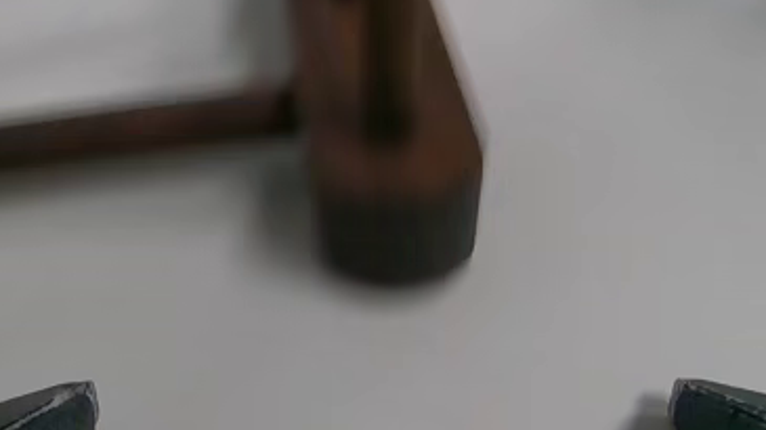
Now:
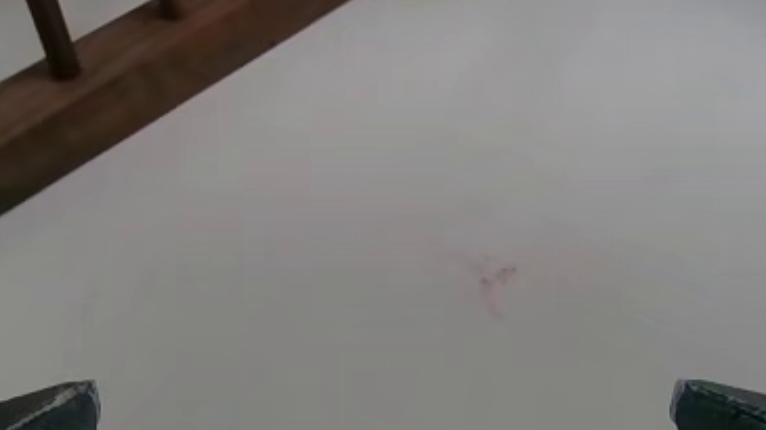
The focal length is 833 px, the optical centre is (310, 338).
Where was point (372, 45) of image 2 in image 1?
hidden
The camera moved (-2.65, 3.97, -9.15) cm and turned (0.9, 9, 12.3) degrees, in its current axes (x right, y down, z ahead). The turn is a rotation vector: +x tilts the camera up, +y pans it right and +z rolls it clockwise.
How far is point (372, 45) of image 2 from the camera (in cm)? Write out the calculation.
Match in image 1: hidden, so can't triangulate
Depth by eye ≈ 25.0 cm
